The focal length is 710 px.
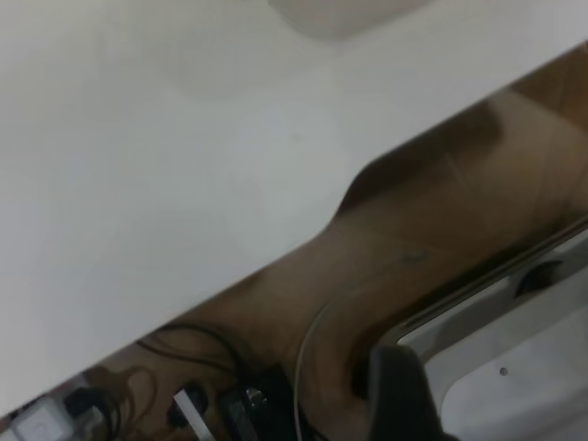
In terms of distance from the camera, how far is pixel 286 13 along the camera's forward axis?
460 mm

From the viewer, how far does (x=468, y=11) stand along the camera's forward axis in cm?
46.3

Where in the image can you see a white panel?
(547, 361)

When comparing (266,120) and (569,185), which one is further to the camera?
(569,185)

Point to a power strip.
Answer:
(258, 429)

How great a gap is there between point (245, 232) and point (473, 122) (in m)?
0.758

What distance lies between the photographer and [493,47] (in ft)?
1.518

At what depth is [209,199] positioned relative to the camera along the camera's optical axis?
0.453 m

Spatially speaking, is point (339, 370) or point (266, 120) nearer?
point (266, 120)

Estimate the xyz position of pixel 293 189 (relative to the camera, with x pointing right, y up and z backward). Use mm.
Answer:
(0, 20, -456)

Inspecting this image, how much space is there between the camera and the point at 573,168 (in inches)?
44.61

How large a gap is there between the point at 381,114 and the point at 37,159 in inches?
8.70

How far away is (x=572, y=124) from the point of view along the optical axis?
3.701ft

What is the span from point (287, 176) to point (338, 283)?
0.703m

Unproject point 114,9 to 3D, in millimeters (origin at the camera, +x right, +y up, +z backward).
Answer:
(-115, 135, -455)

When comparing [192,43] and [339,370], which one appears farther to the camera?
[339,370]

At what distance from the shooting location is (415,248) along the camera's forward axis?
1140 millimetres

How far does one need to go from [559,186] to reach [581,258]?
0.421m

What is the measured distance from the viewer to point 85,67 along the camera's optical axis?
0.453m
